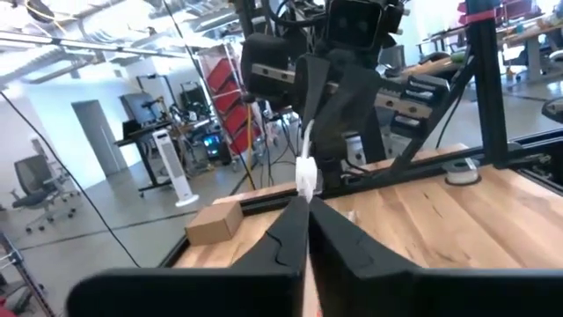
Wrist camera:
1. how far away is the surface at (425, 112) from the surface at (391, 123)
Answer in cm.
3.3 centimeters
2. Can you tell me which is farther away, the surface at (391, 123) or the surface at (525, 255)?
the surface at (525, 255)
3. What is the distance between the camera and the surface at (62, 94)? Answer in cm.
459.2 centimeters
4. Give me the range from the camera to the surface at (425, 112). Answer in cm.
24.7 centimeters
